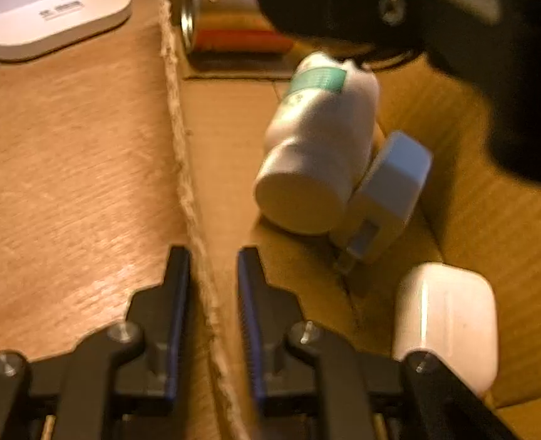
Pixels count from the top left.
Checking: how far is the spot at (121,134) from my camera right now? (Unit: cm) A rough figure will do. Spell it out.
sixteen centimetres
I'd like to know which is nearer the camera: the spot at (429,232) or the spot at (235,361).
the spot at (235,361)
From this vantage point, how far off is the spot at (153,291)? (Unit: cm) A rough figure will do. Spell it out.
ten centimetres
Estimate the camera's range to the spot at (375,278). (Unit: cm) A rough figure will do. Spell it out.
fifteen centimetres
